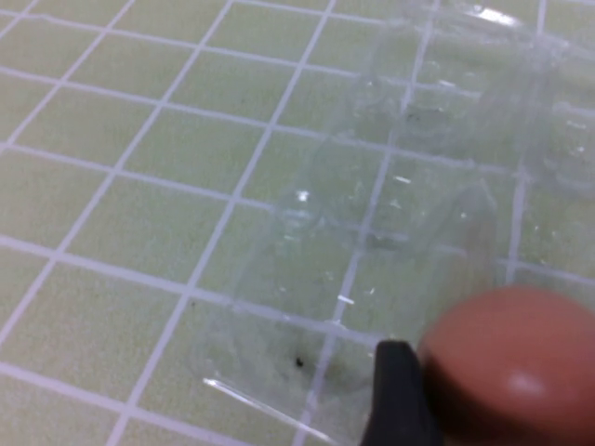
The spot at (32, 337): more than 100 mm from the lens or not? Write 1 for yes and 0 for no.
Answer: 1
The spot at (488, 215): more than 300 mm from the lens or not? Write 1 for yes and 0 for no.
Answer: 0
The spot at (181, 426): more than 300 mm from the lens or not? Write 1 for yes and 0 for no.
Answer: 0
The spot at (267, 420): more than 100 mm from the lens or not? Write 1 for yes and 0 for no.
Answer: 1
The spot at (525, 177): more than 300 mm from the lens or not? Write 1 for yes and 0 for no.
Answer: 0
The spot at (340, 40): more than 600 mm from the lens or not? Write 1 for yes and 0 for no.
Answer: 0
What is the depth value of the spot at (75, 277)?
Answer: around 179 mm
